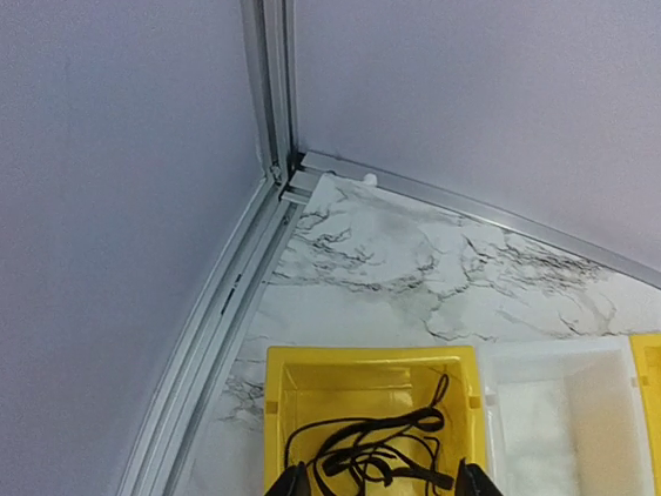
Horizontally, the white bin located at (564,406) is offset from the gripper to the right.
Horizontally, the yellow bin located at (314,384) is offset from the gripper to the left.
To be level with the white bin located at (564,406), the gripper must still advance 0.159 m.
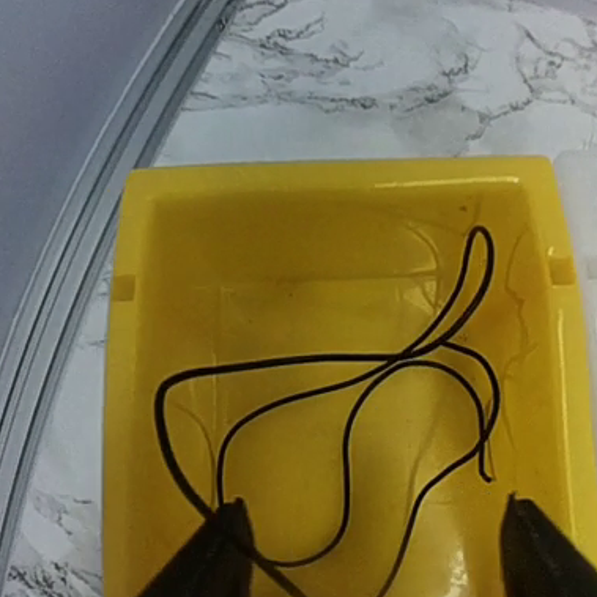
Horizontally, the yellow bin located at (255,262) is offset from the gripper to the left.
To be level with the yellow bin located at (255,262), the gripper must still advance 0.103 m.
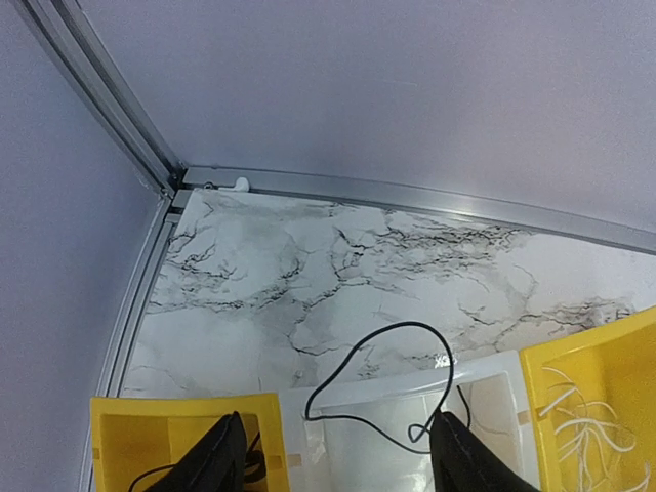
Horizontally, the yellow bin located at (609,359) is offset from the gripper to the right.
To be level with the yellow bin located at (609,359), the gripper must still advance 0.083 m.
